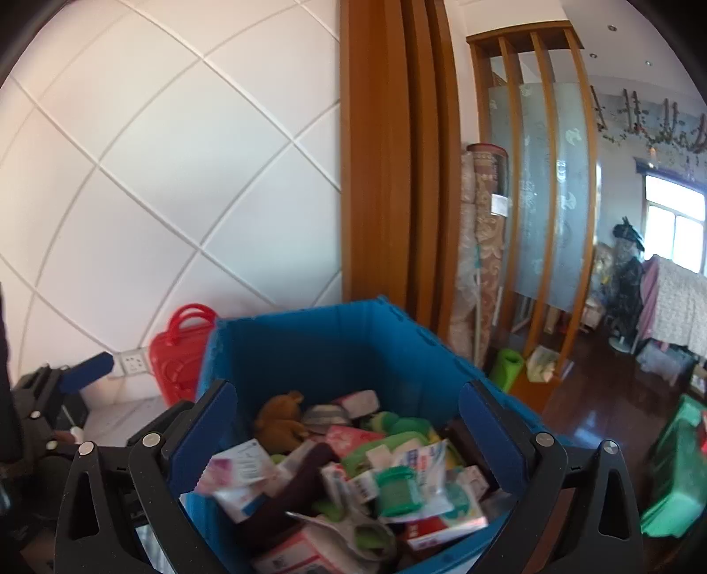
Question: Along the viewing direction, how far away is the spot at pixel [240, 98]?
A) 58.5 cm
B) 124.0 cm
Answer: A)

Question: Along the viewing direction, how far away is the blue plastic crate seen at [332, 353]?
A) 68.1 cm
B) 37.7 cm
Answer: A)

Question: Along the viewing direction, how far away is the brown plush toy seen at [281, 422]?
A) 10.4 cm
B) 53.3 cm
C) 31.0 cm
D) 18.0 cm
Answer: B)

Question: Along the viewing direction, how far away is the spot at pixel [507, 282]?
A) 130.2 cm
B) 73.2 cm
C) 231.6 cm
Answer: A)

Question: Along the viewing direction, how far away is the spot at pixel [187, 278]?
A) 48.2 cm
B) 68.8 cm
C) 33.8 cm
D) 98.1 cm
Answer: B)

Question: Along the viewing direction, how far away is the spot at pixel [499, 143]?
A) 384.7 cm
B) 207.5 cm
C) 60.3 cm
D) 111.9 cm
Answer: D)

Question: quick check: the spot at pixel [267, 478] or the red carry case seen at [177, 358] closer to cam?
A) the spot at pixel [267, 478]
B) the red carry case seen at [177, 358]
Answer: A)

